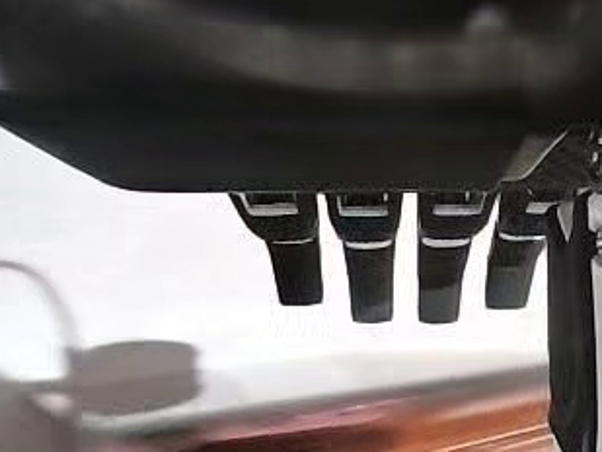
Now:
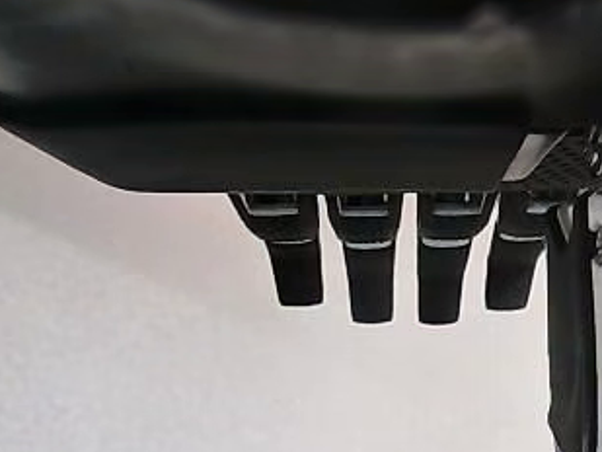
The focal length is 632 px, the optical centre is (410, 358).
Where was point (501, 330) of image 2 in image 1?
hidden
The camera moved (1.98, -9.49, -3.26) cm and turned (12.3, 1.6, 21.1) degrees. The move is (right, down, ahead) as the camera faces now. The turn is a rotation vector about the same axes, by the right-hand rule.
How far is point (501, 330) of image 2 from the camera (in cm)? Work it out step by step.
In image 1: hidden, so can't triangulate
Depth ≈ 100.5 cm
